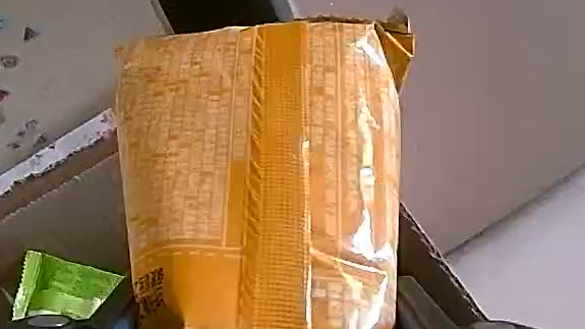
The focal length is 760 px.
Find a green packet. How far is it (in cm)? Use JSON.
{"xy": [52, 284], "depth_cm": 35.3}
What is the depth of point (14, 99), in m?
0.522
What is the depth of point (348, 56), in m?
0.142
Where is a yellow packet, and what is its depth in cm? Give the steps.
Position in the image: (261, 138)
Edges: (132, 258), (395, 258)
Size in pixels = 395 − 132 = 263 px
Physical size ≈ 4.4 cm
Distance = focal length × physical size ÷ size in pixels = 760 × 4.4 ÷ 263 = 12.7 cm
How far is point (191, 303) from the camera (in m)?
0.119
